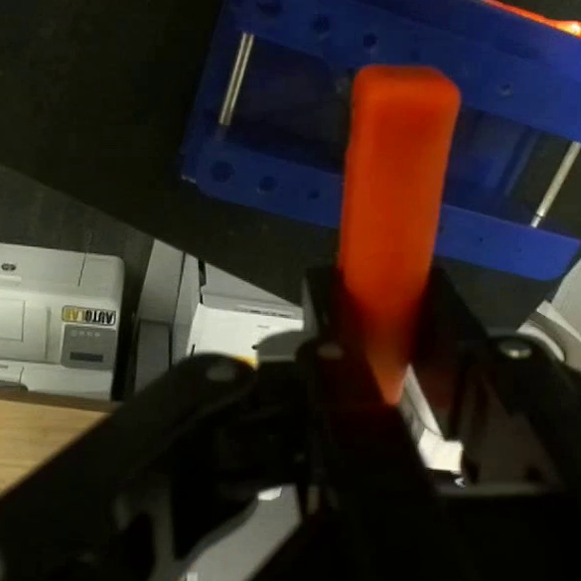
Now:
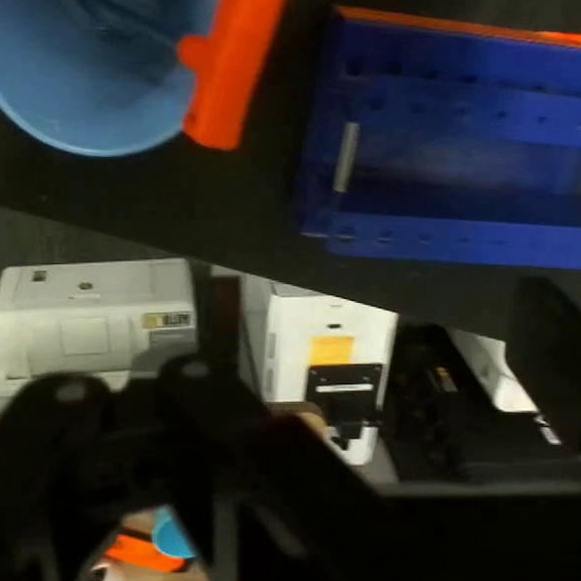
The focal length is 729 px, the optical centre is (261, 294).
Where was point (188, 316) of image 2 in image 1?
[111, 316]
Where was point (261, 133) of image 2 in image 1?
[149, 48]
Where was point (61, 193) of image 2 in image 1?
out of view
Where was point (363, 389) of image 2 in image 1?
hidden
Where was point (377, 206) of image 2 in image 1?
[268, 151]
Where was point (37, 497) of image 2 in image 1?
on the gripper
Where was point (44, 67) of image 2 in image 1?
out of view
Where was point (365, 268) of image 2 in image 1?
[257, 238]
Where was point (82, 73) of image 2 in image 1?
out of view
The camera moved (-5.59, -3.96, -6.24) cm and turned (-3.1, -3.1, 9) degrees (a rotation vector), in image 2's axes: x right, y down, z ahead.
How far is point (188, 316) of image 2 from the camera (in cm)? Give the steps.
Same point in image 1: (111, 316)
Lens distortion: small
Without the rotation = (111, 316) rotated by (3.1, 3.1, -9) degrees = (154, 297)
Disparity in x = 154 − 188 = -34 px
Pixels from centre = 154 − 261 = -107 px
Depth = (focal length × move right − pixels from centre × move ahead) ÷ disparity = (729 × (-5.59) − (-107) × (-6.24)) ÷ (-34) = (-4075.11 − 667.68) ÷ (-34) = -4742.79 ÷ (-34) = 139.5 cm
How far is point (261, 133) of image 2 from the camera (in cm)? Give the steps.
Same point in image 1: (149, 48)
Lens distortion: small
Without the rotation = (149, 48) rotated by (3.1, 3.1, -9) degrees = (147, 23)
Disparity in x = 147 − 261 = -114 px
Pixels from centre = 147 − 261 = -114 px
Depth = (focal length × move right − pixels from centre × move ahead) ÷ disparity = (729 × (-5.59) − (-114) × (-6.24)) ÷ (-114) = (-4075.11 − 711.36) ÷ (-114) = -4786.47 ÷ (-114) = 42.0 cm
